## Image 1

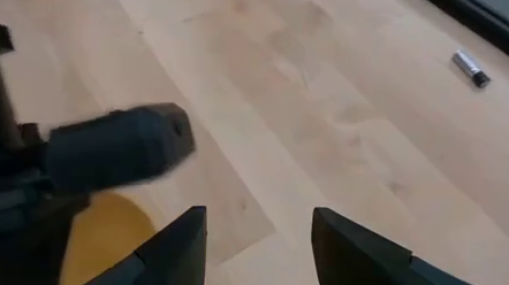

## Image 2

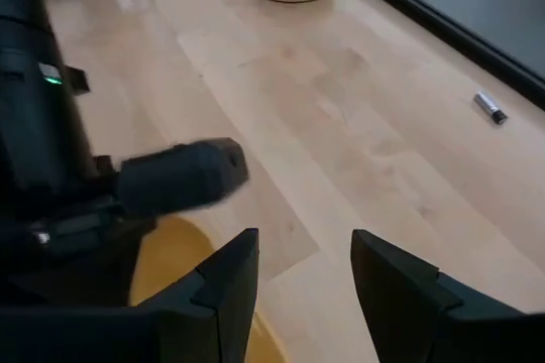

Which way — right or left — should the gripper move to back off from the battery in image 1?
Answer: left
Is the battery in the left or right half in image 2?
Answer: right
